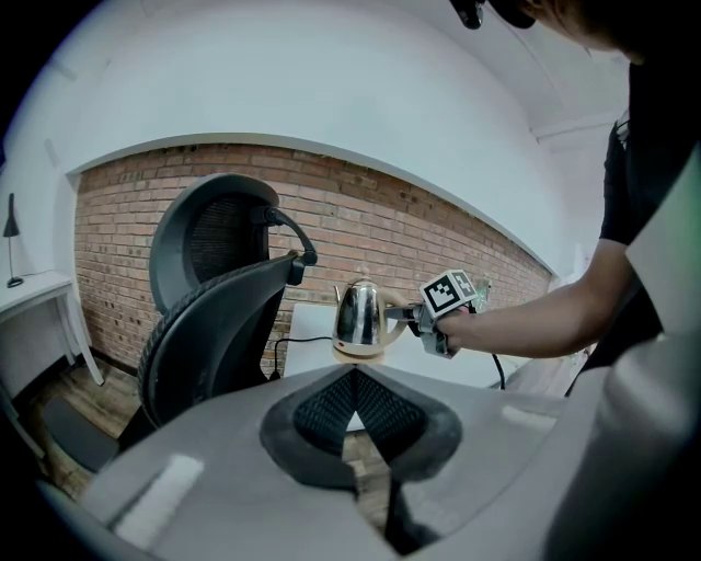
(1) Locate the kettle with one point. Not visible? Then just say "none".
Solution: (357, 311)
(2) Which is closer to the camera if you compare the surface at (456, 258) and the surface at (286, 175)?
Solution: surface at (286, 175)
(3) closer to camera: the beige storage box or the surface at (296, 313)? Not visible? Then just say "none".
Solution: none
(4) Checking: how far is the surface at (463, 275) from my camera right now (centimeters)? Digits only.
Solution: 29.1
